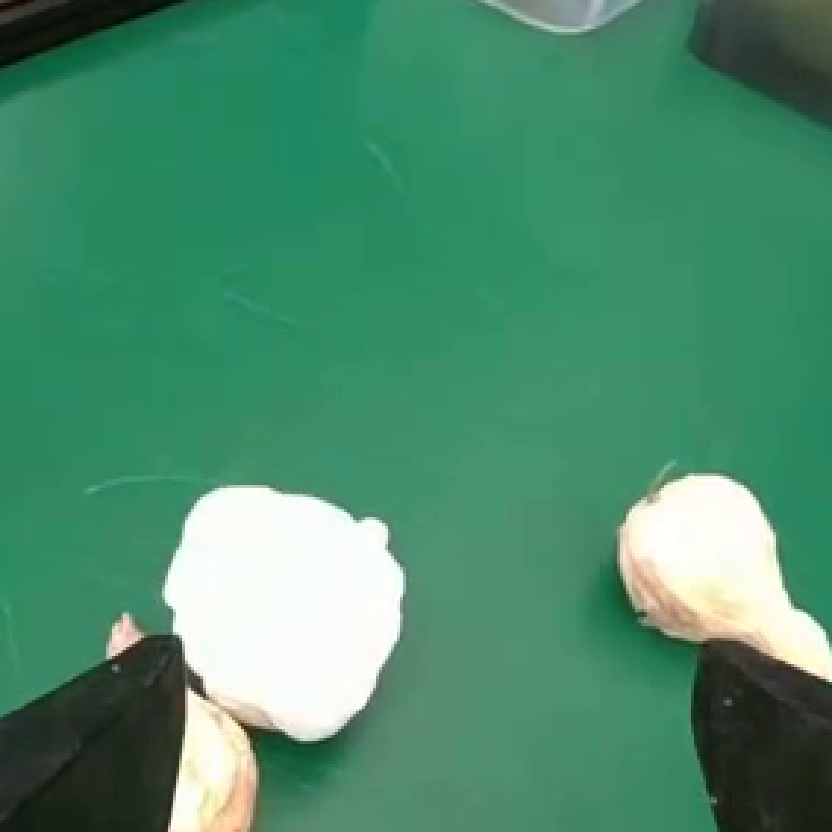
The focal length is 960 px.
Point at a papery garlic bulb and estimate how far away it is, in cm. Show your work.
Location: (701, 568)
Edges: (659, 628), (777, 569)
Apparent size = sqrt((777 - 659)^2 + (628 - 569)^2) = 132 px
Actual size: about 3.4 cm
Distance from the camera = focal length * actual size / apparent size = 960 * 3.4 / 132 = 24.7 cm
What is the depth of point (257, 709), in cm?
21.4
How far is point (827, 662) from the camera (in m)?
0.252
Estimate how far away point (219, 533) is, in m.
0.217
